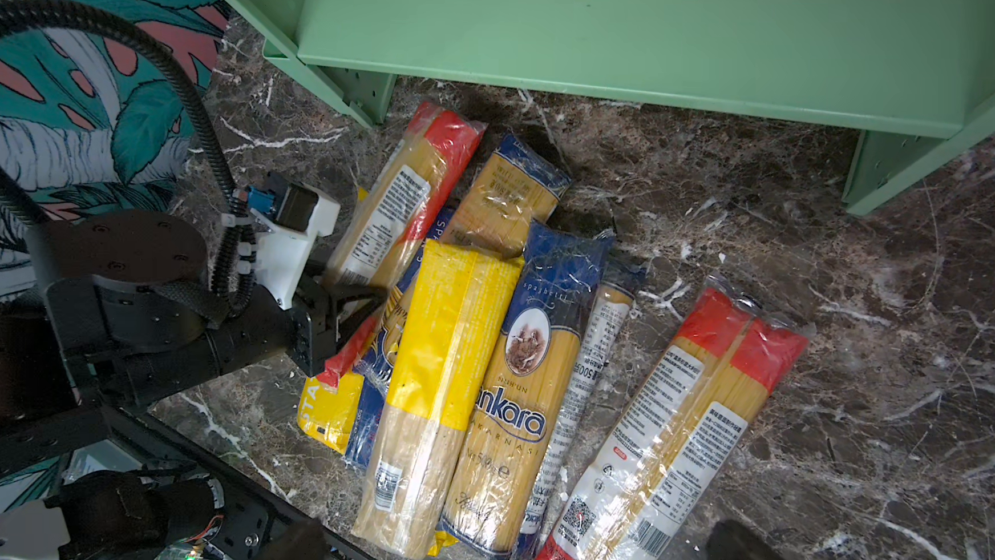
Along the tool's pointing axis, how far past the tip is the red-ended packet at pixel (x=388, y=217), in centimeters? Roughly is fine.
33 centimeters from the fingertips.
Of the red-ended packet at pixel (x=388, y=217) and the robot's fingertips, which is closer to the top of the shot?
The red-ended packet at pixel (x=388, y=217) is closer to the top edge than the robot's fingertips.
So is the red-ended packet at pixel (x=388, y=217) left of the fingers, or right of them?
My answer: left.
